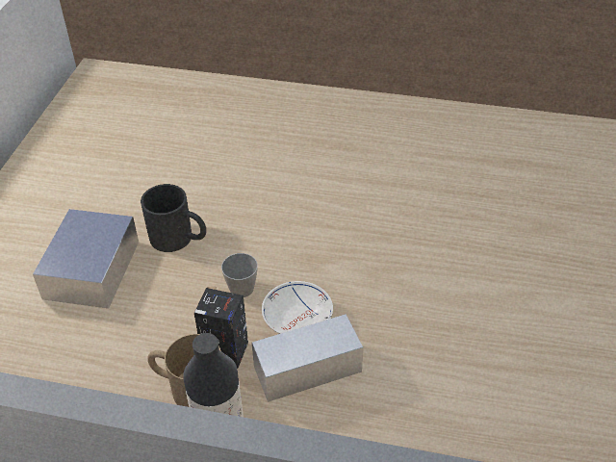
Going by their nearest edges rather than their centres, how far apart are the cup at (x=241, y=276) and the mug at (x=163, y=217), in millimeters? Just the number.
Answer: 74
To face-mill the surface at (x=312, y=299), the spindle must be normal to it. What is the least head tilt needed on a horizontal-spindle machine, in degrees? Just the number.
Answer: 53
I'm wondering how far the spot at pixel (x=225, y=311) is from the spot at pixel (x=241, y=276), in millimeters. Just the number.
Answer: 186
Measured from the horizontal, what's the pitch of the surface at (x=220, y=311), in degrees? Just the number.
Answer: 0
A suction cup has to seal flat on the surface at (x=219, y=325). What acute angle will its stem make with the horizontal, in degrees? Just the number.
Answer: 0
